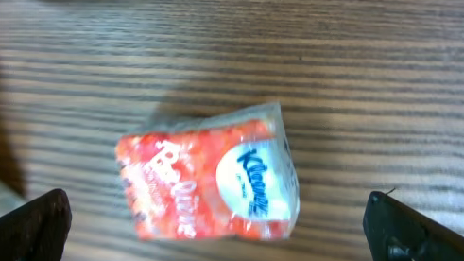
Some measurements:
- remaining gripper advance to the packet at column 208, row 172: 19 millimetres
